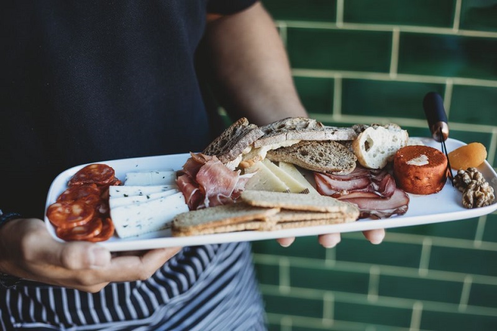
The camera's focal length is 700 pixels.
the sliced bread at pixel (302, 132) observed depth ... 0.71 m
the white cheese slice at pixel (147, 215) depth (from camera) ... 0.63 m
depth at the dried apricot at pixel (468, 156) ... 0.71 m
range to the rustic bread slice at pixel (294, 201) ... 0.63 m
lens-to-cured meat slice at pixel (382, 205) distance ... 0.65 m
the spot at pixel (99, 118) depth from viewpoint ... 0.70 m
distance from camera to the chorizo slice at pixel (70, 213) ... 0.62 m
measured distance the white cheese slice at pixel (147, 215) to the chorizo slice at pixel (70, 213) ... 0.07 m
